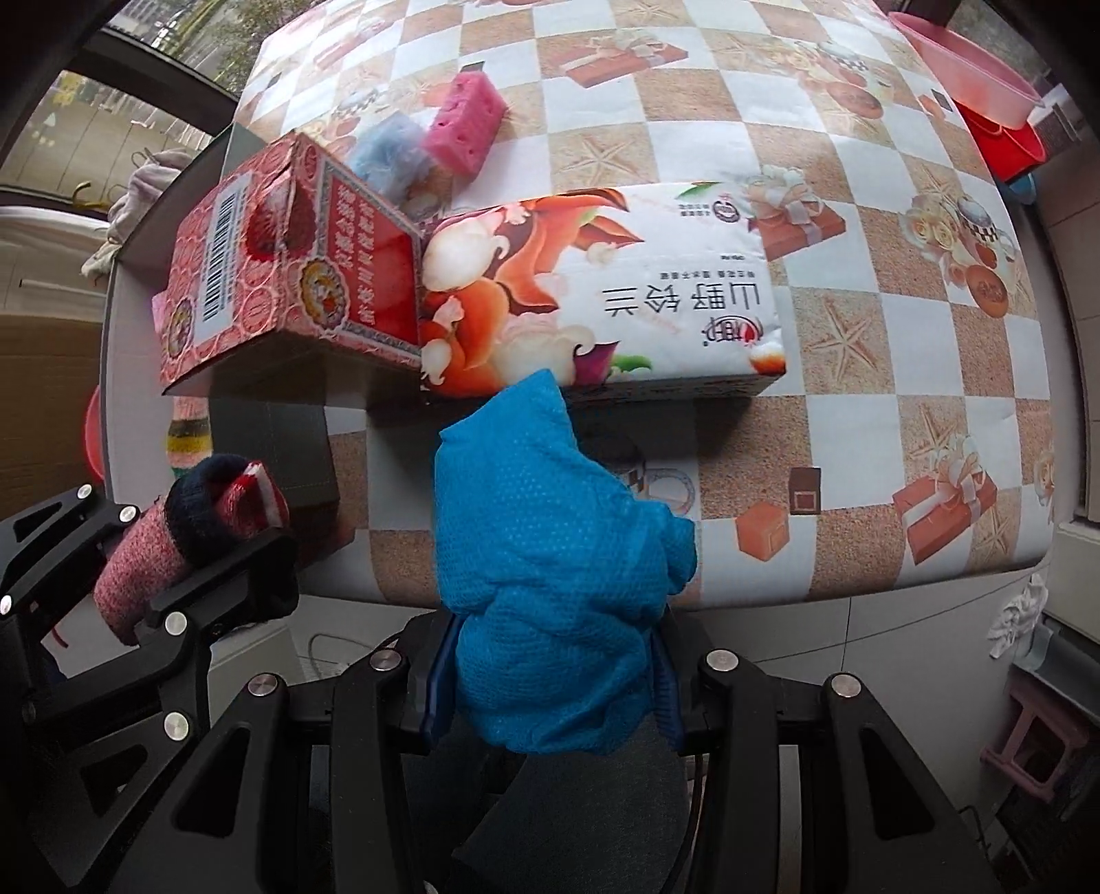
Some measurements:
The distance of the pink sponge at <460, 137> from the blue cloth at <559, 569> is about 25.9 centimetres.
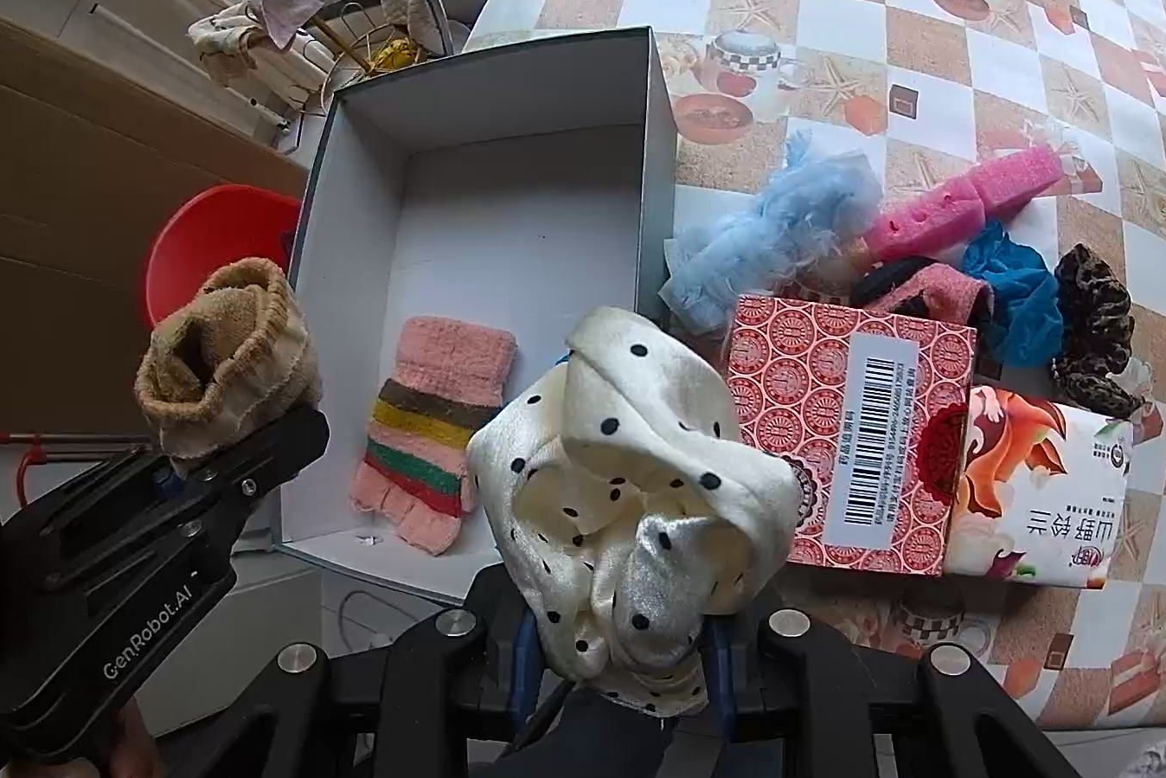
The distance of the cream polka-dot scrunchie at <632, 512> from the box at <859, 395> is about 9.0 centimetres.
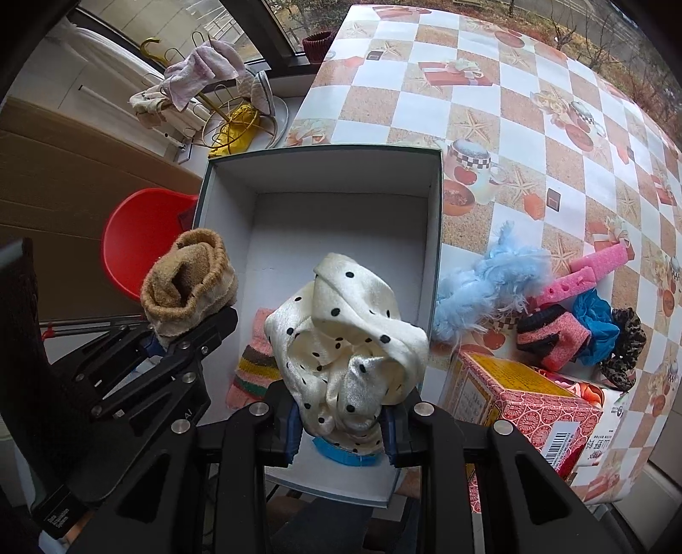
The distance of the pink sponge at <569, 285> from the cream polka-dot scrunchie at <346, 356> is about 22.5 centimetres.
